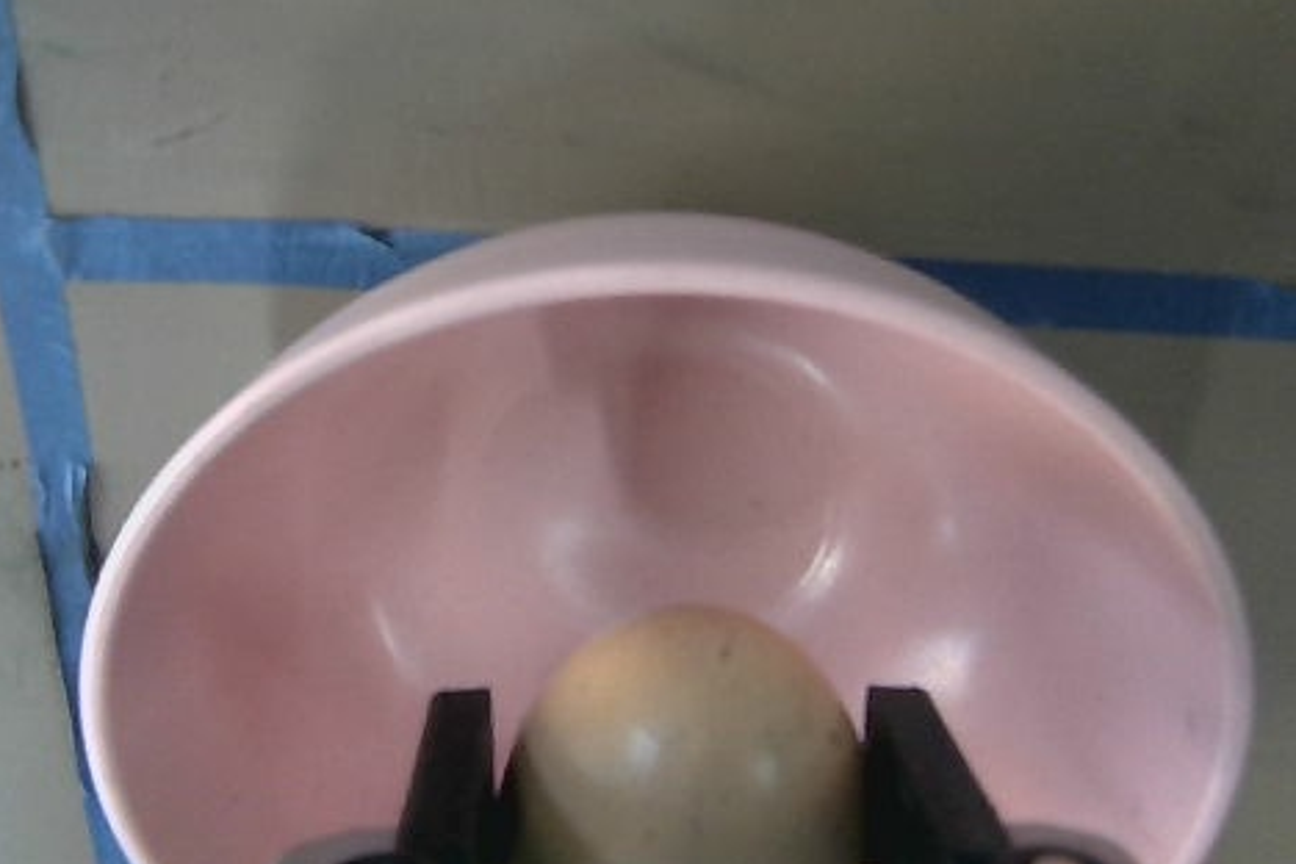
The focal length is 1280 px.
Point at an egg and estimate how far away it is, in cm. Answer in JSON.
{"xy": [685, 765], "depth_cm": 13.4}
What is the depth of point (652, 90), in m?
0.167
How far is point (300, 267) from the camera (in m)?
0.179
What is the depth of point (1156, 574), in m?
0.147
